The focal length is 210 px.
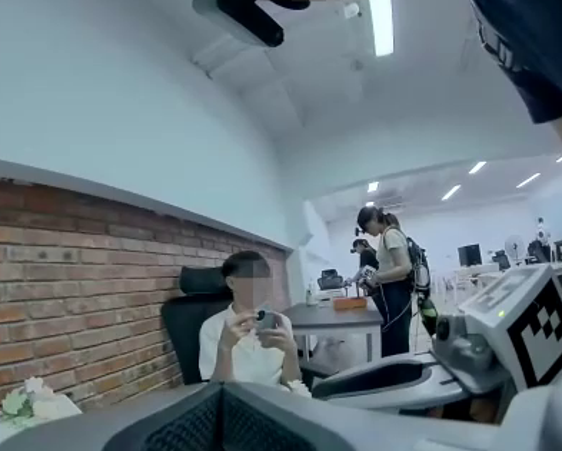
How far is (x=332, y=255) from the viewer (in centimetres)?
645.1

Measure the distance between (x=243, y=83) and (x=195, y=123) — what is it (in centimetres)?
130.0

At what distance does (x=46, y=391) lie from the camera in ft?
0.724

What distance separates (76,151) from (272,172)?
7.452ft

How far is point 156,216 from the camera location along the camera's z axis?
94.8 cm

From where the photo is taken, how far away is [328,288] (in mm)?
4076

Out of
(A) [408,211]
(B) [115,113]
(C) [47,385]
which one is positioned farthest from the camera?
(A) [408,211]

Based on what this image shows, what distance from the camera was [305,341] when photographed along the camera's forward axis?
7.748ft

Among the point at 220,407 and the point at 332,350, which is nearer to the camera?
the point at 220,407

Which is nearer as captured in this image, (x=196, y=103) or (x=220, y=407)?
(x=220, y=407)

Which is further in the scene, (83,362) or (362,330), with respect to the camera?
(362,330)

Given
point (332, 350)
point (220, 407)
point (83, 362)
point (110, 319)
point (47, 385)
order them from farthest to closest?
point (332, 350), point (110, 319), point (83, 362), point (47, 385), point (220, 407)

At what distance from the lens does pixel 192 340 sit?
779 mm

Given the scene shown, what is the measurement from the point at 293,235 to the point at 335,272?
1759 millimetres

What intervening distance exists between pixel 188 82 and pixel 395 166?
2463 mm

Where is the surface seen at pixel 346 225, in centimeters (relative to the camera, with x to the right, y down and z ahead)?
(191.2, -3.2, 650.8)

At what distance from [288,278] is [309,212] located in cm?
98.4

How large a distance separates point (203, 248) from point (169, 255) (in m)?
0.295

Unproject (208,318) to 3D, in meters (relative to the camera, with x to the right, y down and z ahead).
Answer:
(-0.324, 0.420, 0.880)

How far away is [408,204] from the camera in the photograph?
239.64 inches

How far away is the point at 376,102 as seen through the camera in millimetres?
2912

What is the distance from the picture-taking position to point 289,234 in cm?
284.0

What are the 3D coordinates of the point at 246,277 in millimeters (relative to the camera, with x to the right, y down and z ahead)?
(-134, 205, 846)
